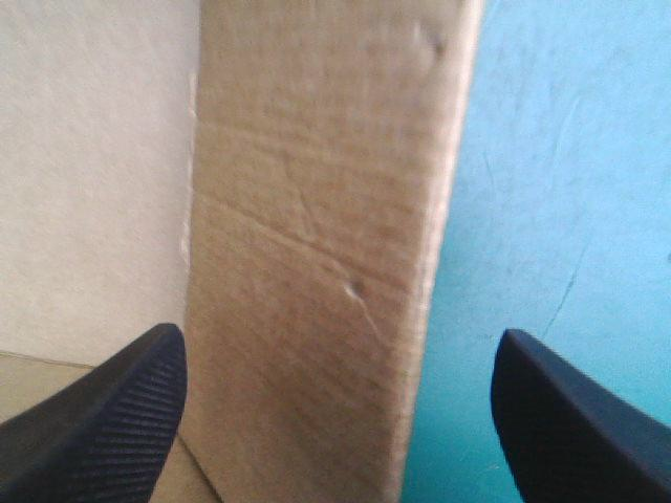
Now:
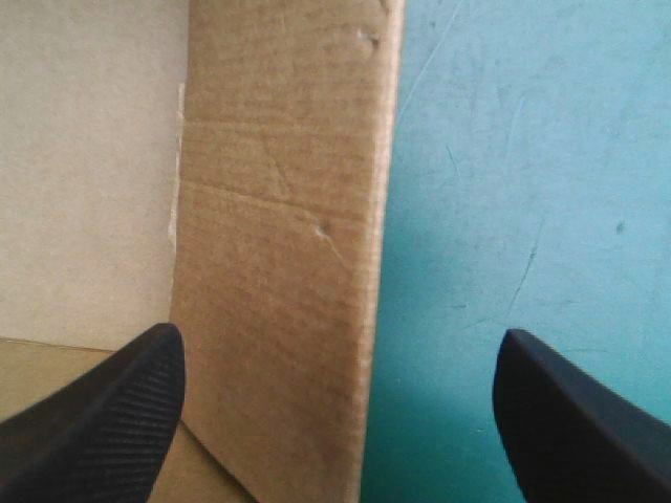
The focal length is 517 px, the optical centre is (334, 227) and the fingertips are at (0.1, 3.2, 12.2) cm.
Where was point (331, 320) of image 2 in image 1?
[361, 400]
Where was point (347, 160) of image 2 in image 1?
[389, 209]
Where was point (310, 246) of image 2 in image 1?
[339, 306]
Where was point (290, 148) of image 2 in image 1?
[318, 178]
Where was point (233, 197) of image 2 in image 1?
[250, 224]
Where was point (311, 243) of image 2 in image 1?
[340, 303]
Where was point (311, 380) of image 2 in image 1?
[336, 460]
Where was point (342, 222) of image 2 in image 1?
[379, 286]
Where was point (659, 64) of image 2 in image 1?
out of view
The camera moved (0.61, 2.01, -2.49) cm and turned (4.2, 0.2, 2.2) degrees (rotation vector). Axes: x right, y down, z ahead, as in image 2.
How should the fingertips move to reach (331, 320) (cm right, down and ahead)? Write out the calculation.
In image 1: (361, 400)
Lens distortion: small
Without the rotation = (361, 400) rotated by (-4.2, -0.2, -2.2) degrees = (367, 442)
Disparity in y = 442 - 320 = 122 px
Pixels from centre = 442 - 227 = 215 px
Depth = (focal length × move down - pixels from centre × move ahead) / disparity = (517 × 2.01 - 215 × (-2.49)) / 122 = (1039.17 - (-535.35)) / 122 = 1574.52 / 122 = 12.9 cm
Right of the camera = (x - centre x) × depth / focal length = (331 - 334) × 12.9 / 517 = -0.1 cm
Down from the camera = (y - centre y) × depth / focal length = (320 - 227) × 12.9 / 517 = 2.3 cm
From the fingertips = (right, down, depth) - fingertips = (-0.1, 2.3, 12.9) - (0.1, 3.2, 12.2) = (-0.2, -0.9, 0.7) cm
Between the fingers? maybe
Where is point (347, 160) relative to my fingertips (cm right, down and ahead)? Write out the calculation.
In image 1: (389, 209)
Lens distortion: small
Without the rotation = (389, 209) rotated by (-4.2, -0.2, -2.2) degrees = (387, 245)
Disparity in y = 245 - 160 = 85 px
Pixels from centre = 245 - 227 = 18 px
Depth = (focal length × move down - pixels from centre × move ahead) / disparity = (517 × 2.01 - 18 × (-2.49)) / 85 = (1039.17 - (-44.82)) / 85 = 1083.99 / 85 = 12.8 cm
Right of the camera = (x - centre x) × depth / focal length = (347 - 334) × 12.8 / 517 = 0.3 cm
Down from the camera = (y - centre y) × depth / focal length = (160 - 227) × 12.8 / 517 = -1.7 cm
From the fingertips = (right, down, depth) - fingertips = (0.3, -1.7, 12.8) - (0.1, 3.2, 12.2) = (0.2, -4.9, 0.6) cm
Between the fingers? no
